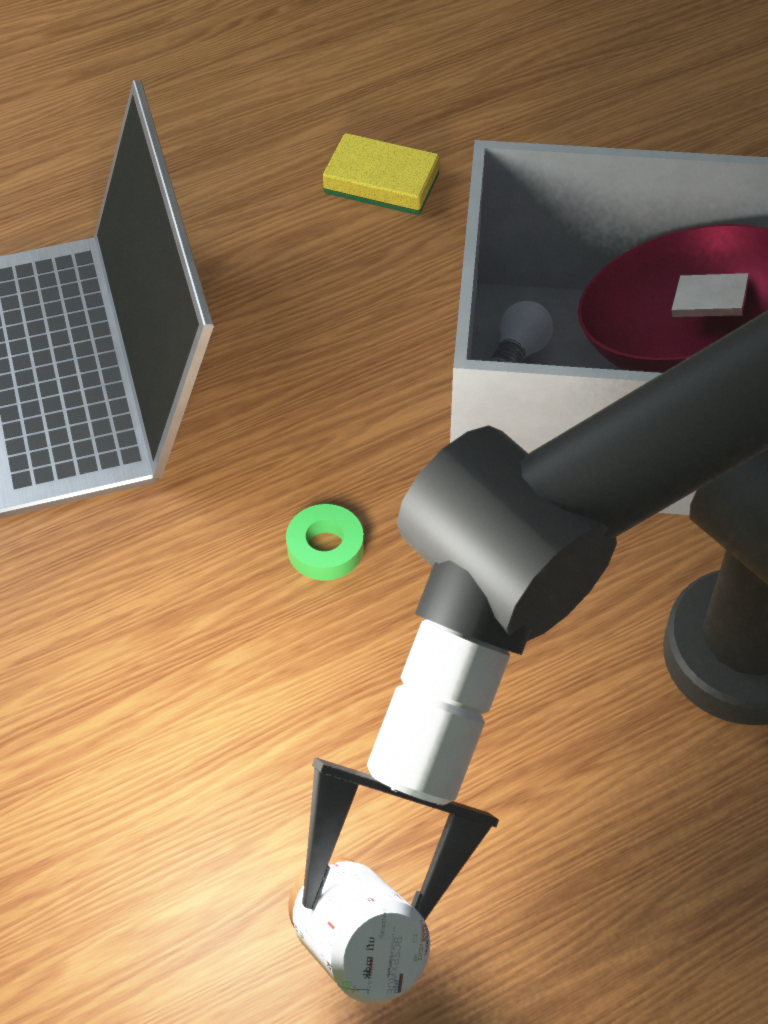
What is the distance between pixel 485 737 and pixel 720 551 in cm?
26.6

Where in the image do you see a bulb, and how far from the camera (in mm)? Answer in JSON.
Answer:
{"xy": [523, 332], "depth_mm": 1378}

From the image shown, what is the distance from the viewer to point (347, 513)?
1.29 metres

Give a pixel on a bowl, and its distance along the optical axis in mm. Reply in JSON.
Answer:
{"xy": [649, 290], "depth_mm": 1380}

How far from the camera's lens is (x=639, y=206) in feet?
4.49

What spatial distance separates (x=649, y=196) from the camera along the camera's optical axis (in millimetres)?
1358

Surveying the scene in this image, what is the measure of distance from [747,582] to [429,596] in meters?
0.26

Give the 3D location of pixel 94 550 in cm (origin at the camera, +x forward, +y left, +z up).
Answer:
(129.8, 24.3, -3.2)

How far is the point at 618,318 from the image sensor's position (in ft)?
4.47

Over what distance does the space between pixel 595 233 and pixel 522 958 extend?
0.65 m

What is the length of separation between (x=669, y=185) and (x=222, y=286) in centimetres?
42.8

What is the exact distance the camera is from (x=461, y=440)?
99.0 centimetres

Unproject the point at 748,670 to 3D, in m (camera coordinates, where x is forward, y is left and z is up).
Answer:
(1.181, -0.279, -0.121)

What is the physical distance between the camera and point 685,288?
135.0cm

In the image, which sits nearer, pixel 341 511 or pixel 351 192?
pixel 341 511

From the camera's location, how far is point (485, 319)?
1.44 metres

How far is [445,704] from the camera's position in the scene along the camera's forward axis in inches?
38.38

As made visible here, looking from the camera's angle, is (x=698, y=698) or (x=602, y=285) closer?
(x=698, y=698)

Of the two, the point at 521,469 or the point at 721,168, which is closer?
the point at 521,469
